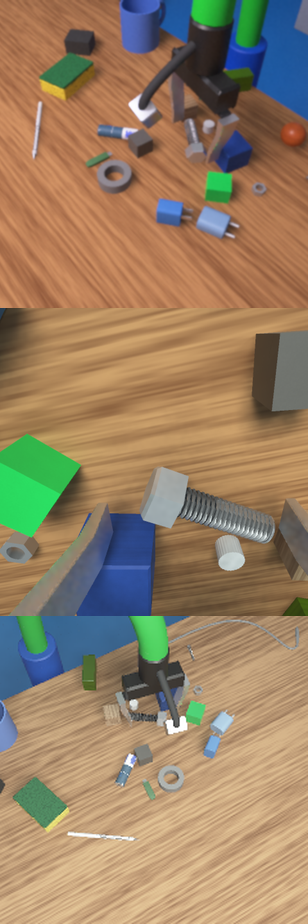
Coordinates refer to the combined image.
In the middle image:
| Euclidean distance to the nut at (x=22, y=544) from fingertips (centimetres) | 12.4 |
